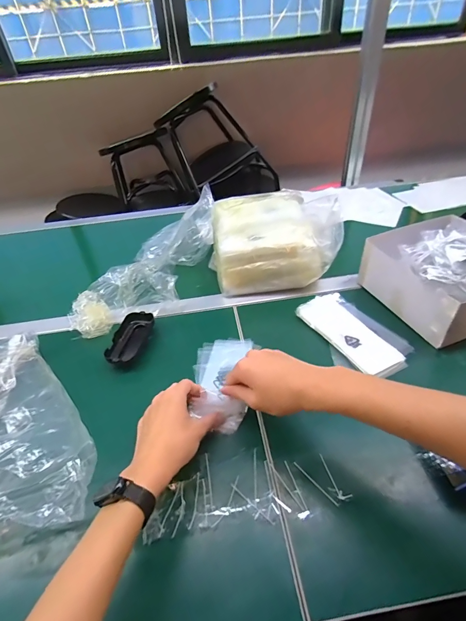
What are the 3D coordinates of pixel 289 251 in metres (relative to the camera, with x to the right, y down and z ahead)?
(0.097, -0.102, 0.577)

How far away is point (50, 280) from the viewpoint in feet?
7.993

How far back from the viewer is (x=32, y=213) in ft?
7.712

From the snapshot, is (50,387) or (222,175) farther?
(222,175)

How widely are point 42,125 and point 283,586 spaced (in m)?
2.800

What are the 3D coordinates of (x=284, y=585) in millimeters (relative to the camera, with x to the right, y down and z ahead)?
(49, 265, 322)

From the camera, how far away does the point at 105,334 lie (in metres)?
0.598

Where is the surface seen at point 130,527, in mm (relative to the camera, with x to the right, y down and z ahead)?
(-87, 185, 286)

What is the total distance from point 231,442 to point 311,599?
0.170 metres

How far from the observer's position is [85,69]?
4.991 ft

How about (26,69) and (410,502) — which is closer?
(410,502)

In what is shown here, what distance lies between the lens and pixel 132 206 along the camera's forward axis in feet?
5.395

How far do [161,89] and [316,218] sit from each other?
7.374ft

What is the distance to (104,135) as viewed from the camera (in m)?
2.448

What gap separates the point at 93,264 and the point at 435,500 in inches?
81.32

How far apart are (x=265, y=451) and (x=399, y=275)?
35.8 cm

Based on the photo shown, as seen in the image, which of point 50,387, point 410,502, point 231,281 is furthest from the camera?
point 231,281

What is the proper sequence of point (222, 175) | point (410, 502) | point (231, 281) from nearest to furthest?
point (410, 502) → point (231, 281) → point (222, 175)

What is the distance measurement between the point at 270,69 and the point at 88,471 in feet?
6.053

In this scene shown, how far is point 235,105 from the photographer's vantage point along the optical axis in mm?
1820

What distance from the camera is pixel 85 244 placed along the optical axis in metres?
1.964

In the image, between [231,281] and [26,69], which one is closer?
[231,281]

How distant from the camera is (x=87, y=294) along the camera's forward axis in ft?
1.924
